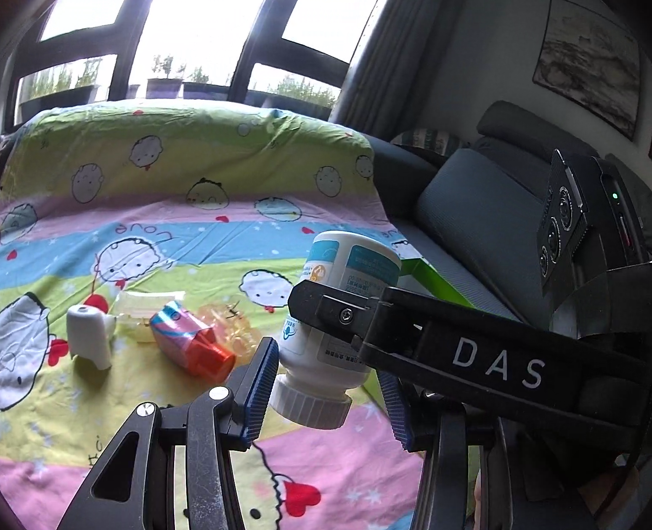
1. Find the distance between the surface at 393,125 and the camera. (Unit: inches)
48 inches
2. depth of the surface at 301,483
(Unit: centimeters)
15 centimeters
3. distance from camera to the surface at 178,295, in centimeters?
26 centimeters
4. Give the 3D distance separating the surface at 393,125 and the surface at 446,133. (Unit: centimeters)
34 centimeters
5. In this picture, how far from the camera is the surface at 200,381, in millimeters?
205 millimeters
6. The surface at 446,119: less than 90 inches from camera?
Yes
